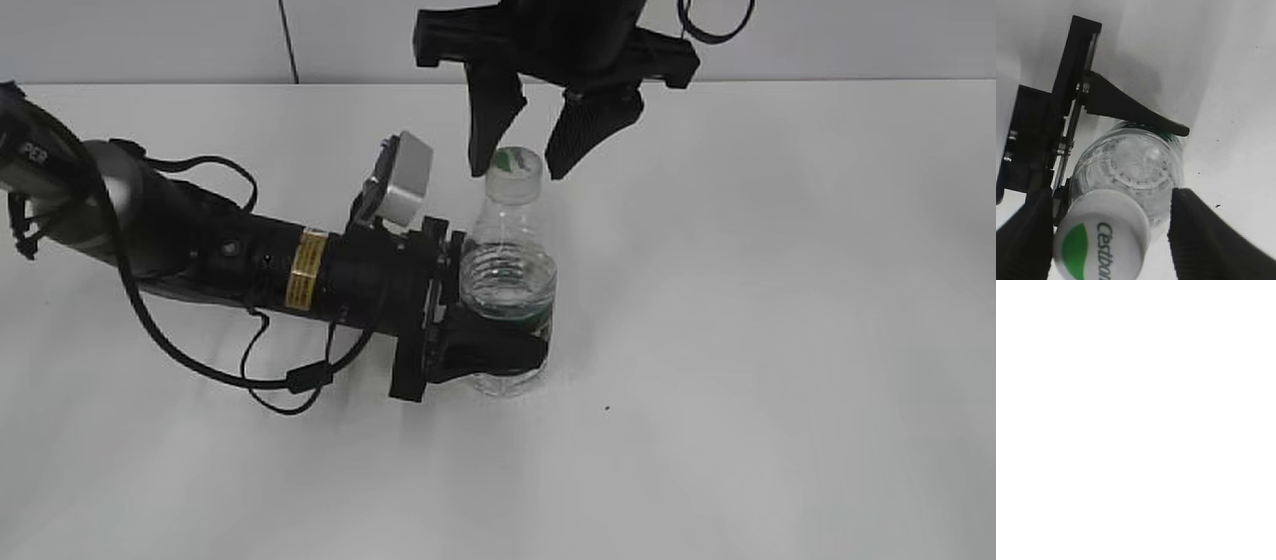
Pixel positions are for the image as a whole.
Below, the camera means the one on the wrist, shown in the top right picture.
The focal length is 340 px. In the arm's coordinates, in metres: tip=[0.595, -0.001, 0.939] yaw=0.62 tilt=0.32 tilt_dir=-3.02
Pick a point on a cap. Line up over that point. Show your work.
Cap: at (1108, 255)
Going straight down, the gripper lands at: (1113, 214)
Offset right in the image ≈ 0.003 m
Offset up in the image ≈ -0.004 m
Image right, in the arm's axes = (cos(yaw), sin(yaw)) = (cos(0.62), sin(0.62)) = (0.814, 0.581)
Image up, in the arm's axes = (-sin(yaw), cos(yaw)) = (-0.581, 0.814)
Move = offset right × image right + offset up × image up = 0.003 × (0.814, 0.581) + (-0.004) × (-0.581, 0.814) = (0.005, -0.002) m
Goal = tip + move = (0.595, -0.001) + (0.005, -0.002) = (0.600, -0.003) m
Length of the move = √(0.005² + (-0.002)²) = 0.005 m
Lined up before moving (within 0.02 m)? 0.005 < 0.02, so yes
